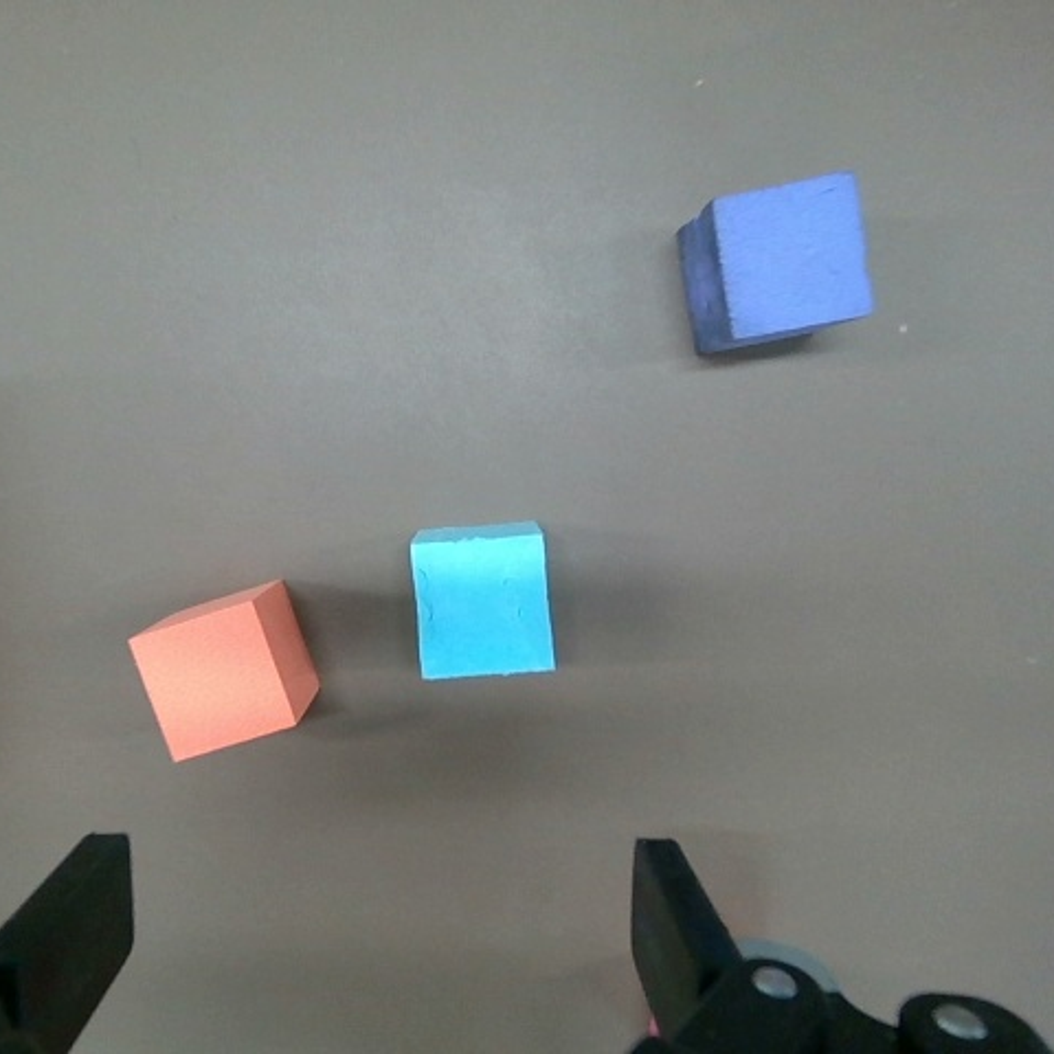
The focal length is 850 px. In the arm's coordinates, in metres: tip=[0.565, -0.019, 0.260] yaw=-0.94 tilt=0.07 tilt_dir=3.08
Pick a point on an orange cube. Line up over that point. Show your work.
Orange cube: pixel (225, 670)
Where the gripper would land: (438, 611)
Gap right in the image ≈ -0.093 m
Gap up in the image ≈ -0.025 m
Image right, in the arm's axes = (cos(yaw), sin(yaw)) = (cos(-0.94), sin(-0.94)) = (0.590, -0.808)
Image up, in the arm's axes = (-sin(yaw), cos(yaw)) = (0.808, 0.590)
Move = gap right × image right + gap up × image up = -0.093 × (0.590, -0.808) + (-0.025) × (0.808, 0.590) = (-0.075, 0.060) m
New position = tip + move = (0.565, -0.019) + (-0.075, 0.060) = (0.490, 0.041) m
Length of the move = √((-0.075)² + 0.060²) = 0.096 m
Lined up to begin with (within 0.02 m)? 0.096 ≥ 0.02, so no
